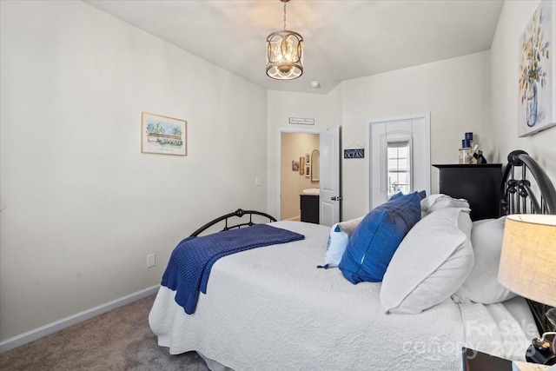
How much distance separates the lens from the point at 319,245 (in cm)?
212

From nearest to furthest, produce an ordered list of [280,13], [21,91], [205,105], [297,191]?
1. [21,91]
2. [280,13]
3. [205,105]
4. [297,191]

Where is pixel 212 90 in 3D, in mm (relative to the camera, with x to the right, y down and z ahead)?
(-838, -1209, 3676)

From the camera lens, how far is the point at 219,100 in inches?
148

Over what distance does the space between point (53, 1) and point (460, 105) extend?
413 cm

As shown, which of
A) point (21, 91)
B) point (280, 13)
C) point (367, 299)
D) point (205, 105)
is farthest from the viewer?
point (205, 105)

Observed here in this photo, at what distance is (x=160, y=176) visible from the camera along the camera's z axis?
121 inches

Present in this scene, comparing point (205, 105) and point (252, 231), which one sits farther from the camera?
point (205, 105)

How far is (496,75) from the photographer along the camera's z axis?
278 cm

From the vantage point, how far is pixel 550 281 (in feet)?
1.99

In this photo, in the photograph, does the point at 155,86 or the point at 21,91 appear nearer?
the point at 21,91

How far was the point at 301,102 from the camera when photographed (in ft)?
15.6

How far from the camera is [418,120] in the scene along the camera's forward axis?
12.3ft

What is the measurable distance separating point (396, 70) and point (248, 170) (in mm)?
2435

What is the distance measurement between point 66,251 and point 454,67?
446cm

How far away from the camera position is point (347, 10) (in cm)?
248

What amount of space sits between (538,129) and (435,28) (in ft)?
6.35

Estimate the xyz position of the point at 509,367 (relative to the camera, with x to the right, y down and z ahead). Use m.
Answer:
(0.60, 0.48, 0.75)

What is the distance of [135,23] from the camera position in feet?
9.00

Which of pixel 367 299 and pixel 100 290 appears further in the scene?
pixel 100 290

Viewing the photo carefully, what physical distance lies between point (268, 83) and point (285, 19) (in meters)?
1.76

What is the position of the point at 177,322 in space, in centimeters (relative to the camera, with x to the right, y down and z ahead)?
(-64, 87, 182)

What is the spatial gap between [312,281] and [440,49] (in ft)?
10.4
